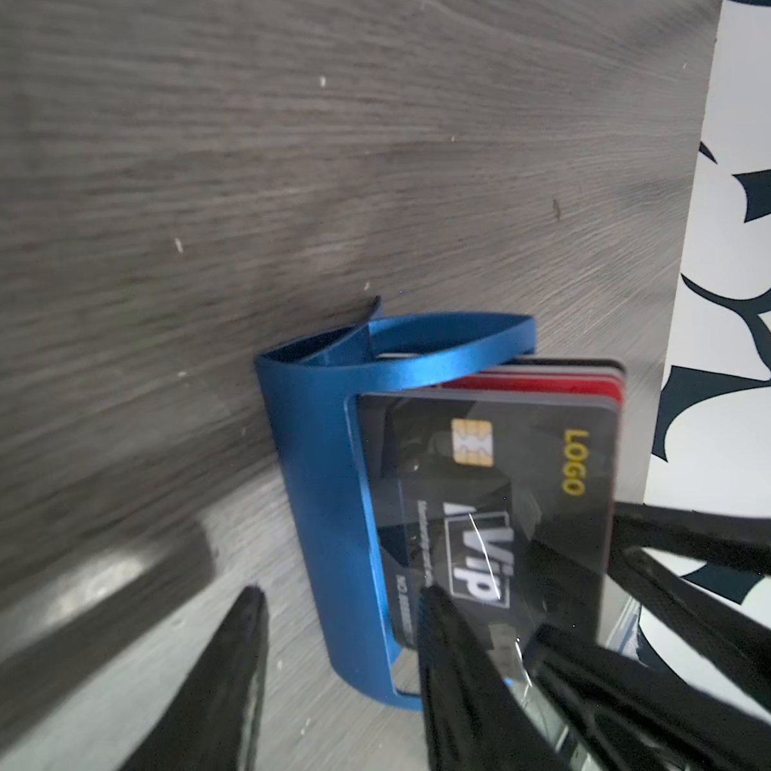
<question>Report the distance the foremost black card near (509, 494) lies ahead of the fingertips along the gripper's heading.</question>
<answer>about 0.011 m</answer>
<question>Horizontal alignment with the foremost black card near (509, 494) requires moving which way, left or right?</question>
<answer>right</answer>
